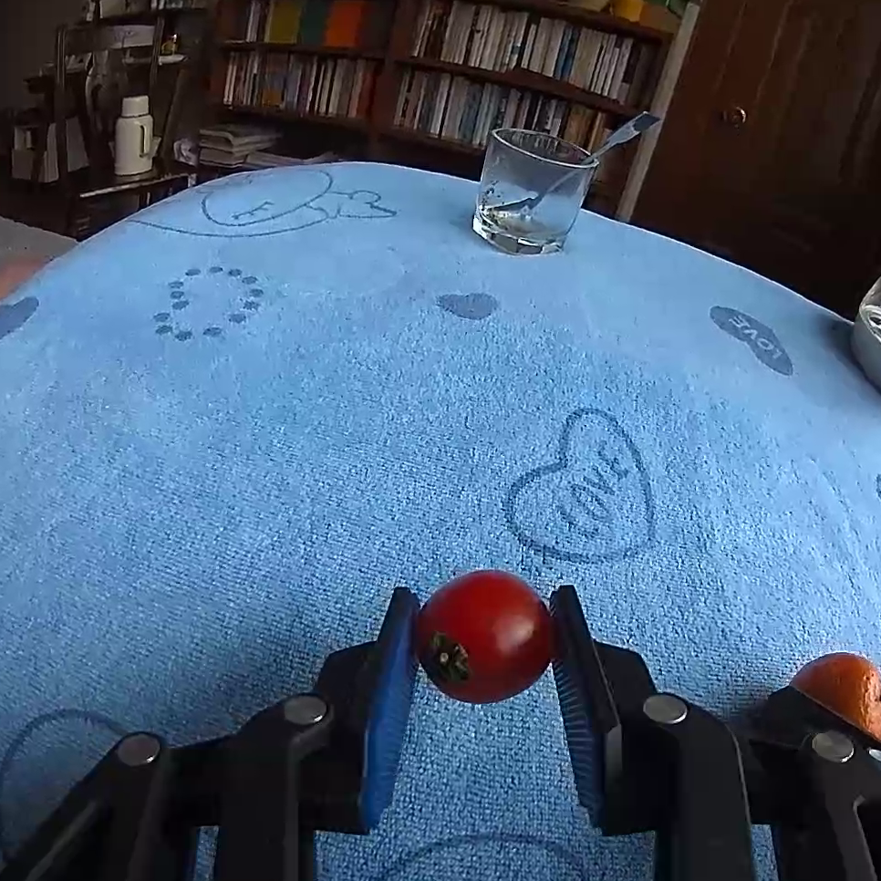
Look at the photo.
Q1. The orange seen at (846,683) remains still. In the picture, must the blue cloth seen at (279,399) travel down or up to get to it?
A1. Down.

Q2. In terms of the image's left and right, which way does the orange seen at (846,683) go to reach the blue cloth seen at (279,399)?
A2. Left.

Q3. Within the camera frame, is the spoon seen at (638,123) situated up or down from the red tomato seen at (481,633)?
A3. Up.

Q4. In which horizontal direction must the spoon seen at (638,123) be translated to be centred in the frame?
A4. Left.

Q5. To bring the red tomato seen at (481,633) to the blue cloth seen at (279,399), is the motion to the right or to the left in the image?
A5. Left.

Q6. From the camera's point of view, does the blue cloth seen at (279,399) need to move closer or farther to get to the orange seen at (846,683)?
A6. Closer.

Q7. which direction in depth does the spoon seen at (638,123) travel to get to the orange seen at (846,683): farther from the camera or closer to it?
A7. Closer.

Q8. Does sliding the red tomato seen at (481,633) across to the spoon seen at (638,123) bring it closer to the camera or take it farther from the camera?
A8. Farther.

